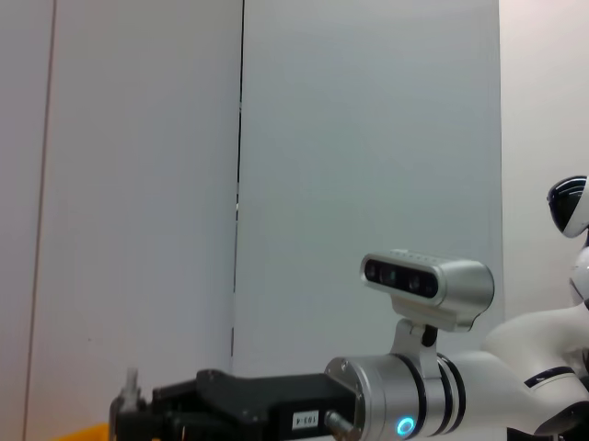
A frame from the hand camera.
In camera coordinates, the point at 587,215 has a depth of 183.5 cm.
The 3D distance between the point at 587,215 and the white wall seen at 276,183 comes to 136.5 cm.
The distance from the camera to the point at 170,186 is 73.7 cm.
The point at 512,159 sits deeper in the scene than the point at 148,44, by 184.7 cm.
